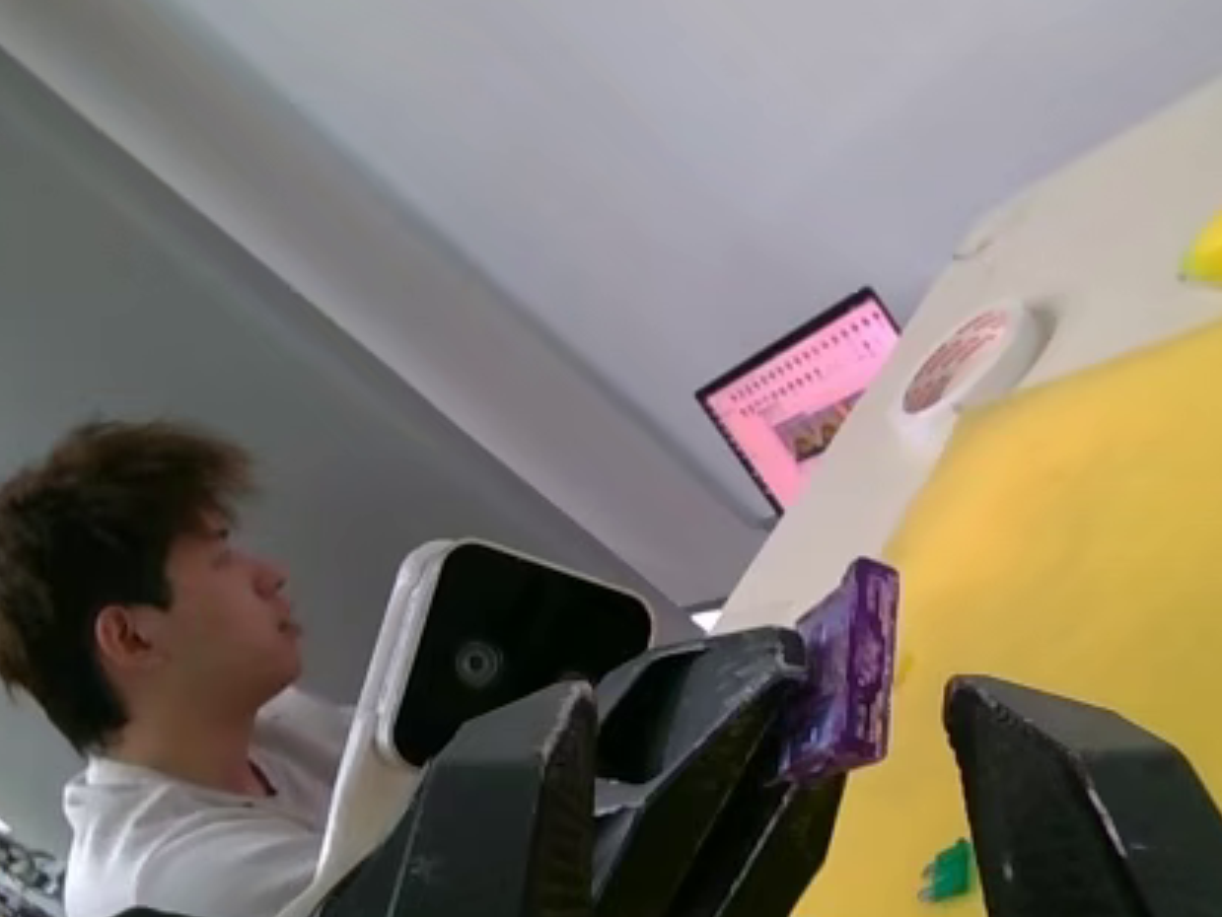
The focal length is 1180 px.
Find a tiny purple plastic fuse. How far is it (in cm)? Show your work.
Location: (847, 670)
Edges: (829, 778), (844, 574)
Apparent size = √((844 - 829)² + (778 - 574)²) = 205 px
True size ≈ 1.9 cm
Depth = focal length · true size / apparent size = 1180 · 1.9 / 205 = 10.9 cm
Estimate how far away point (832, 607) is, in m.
0.110
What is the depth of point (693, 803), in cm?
11.6
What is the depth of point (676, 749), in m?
0.119
